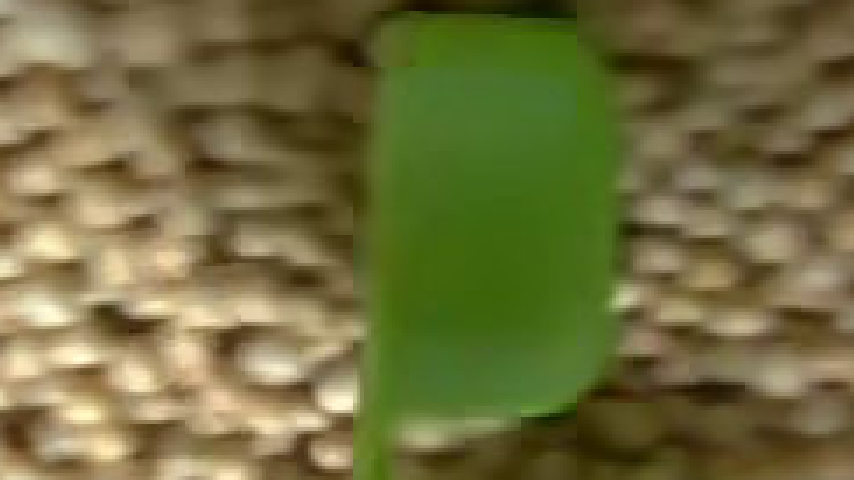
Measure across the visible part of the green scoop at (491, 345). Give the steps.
Actual size ≈ 2.5 cm
Edge pixels: (364, 339), (612, 352)
Size in the image = √((612 - 364)² + (352 - 339)²) = 248 px
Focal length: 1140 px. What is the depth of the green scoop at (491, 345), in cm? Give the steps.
Depth = focal length × actual size / size in the image = 1140 × 2.5 / 248 = 11.5 cm
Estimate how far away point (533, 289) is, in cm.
10.9
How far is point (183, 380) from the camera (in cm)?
12.5
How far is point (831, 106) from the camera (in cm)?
12.4
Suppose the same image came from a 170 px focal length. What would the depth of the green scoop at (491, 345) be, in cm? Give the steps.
Depth = focal length × actual size / size in the image = 170 × 2.5 / 248 = 1.7 cm
